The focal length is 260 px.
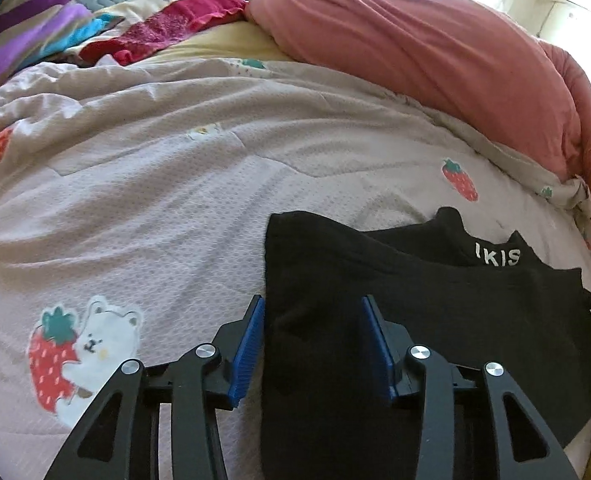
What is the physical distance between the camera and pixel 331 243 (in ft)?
0.470

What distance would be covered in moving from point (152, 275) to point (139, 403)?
101mm

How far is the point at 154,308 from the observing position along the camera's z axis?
0.130 m

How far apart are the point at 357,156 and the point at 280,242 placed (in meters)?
0.147

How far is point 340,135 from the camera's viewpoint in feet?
0.846

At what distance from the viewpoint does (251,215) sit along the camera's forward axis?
177 mm

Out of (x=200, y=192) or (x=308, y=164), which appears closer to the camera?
(x=200, y=192)

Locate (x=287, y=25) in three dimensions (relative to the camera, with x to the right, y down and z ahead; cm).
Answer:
(-2.1, -36.8, 33.4)

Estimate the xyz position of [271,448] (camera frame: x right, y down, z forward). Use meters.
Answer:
(-0.013, 0.094, 0.090)

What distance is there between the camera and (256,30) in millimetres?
480

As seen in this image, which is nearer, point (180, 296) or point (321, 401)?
point (321, 401)

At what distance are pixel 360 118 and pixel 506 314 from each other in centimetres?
25.9

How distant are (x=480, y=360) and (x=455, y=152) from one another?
0.313 m

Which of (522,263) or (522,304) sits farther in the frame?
(522,263)

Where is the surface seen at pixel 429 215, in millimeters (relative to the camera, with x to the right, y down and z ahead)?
(125, -24, 220)

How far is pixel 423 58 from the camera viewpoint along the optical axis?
282mm

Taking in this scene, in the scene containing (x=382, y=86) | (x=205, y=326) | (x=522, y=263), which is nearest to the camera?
(x=205, y=326)

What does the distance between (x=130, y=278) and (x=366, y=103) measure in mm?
299

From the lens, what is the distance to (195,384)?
0.062m

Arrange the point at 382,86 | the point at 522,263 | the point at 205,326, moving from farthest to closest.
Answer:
the point at 382,86
the point at 522,263
the point at 205,326

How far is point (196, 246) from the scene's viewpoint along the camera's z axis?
0.157 meters

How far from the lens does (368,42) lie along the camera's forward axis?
30.0 centimetres
